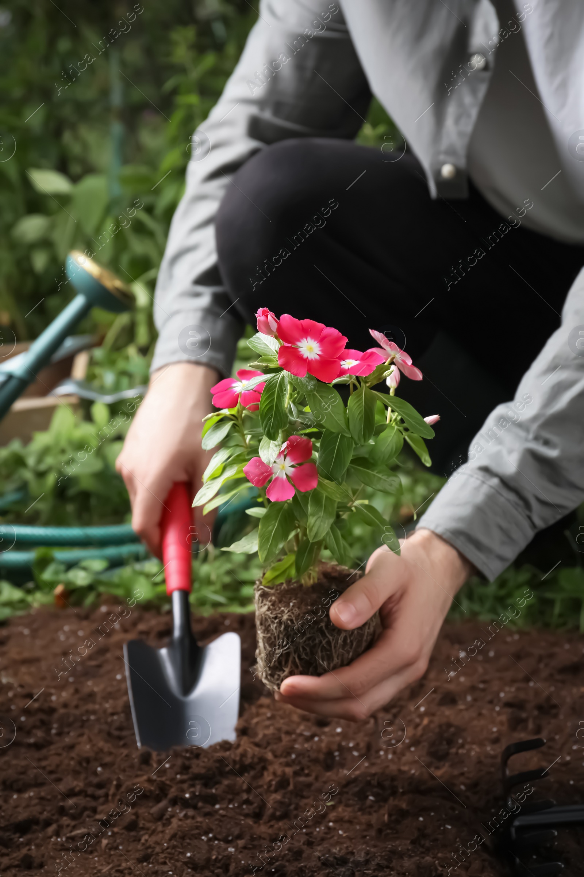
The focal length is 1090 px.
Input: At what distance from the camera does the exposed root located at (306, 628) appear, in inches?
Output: I'd say 27.9 in.
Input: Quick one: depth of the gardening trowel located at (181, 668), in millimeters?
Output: I'd estimate 879 mm.
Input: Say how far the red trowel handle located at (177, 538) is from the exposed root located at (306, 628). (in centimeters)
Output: approx 19.6 cm
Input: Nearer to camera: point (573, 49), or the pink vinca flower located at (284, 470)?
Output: The pink vinca flower located at (284, 470) is closest.
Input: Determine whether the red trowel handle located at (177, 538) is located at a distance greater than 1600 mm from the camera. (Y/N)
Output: N
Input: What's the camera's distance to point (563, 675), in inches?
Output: 36.7 in, roughly.
